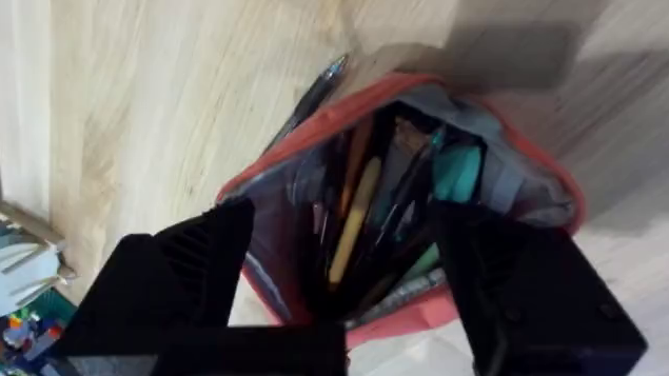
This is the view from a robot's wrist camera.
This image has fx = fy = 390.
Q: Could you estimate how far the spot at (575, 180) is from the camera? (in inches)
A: 8.1 inches
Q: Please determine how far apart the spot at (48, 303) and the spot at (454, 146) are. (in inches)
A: 28.9 inches
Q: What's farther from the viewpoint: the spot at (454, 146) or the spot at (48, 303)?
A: the spot at (48, 303)
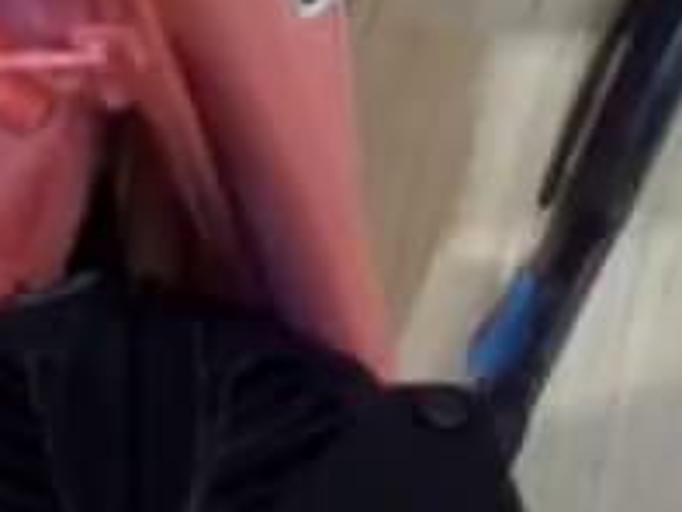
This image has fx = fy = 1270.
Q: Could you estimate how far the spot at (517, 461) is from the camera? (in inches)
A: 10.5 inches
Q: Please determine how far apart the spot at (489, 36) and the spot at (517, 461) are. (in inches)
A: 3.4 inches
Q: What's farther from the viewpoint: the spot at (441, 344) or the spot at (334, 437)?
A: the spot at (441, 344)
